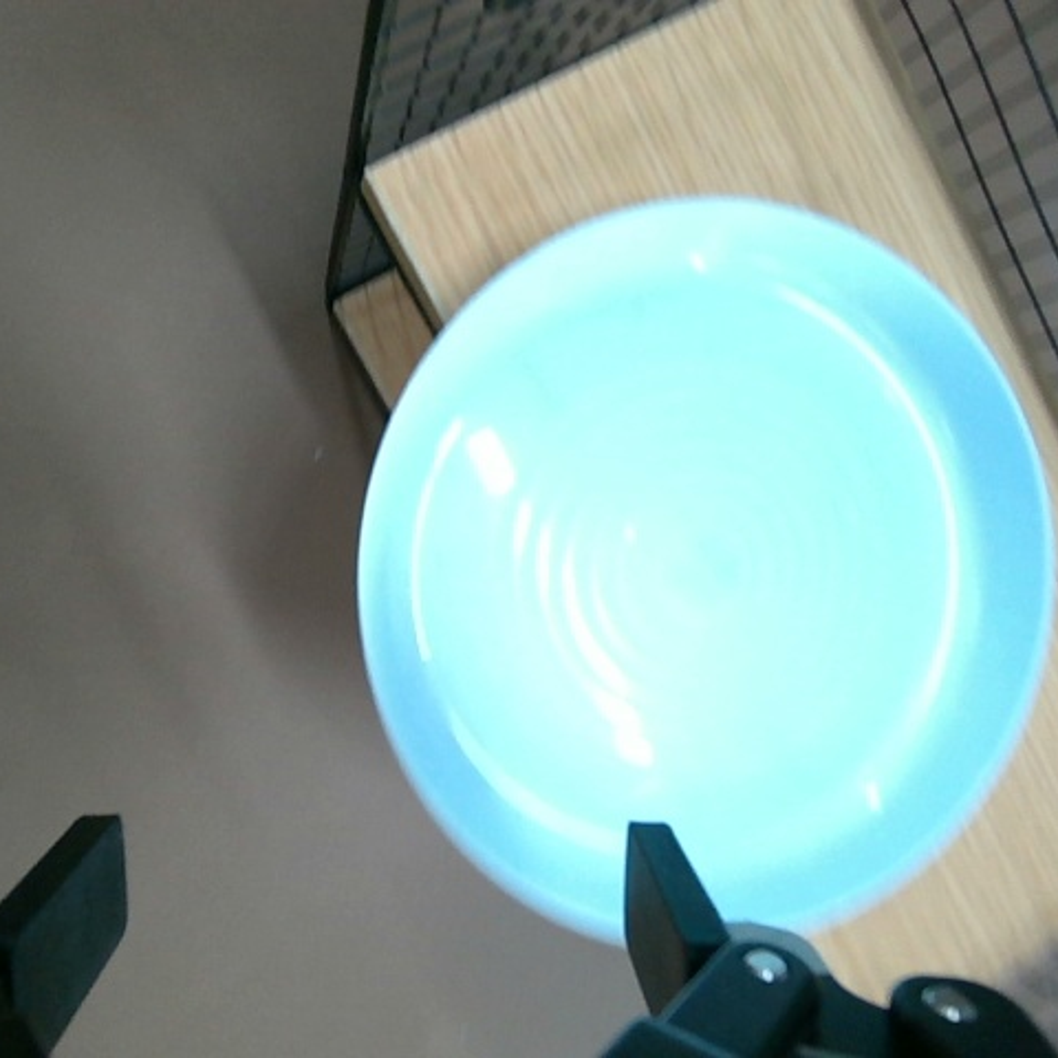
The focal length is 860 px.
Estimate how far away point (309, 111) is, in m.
0.37
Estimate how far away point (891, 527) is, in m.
0.23
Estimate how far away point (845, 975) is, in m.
0.24
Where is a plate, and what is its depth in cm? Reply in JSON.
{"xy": [710, 556], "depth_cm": 22.3}
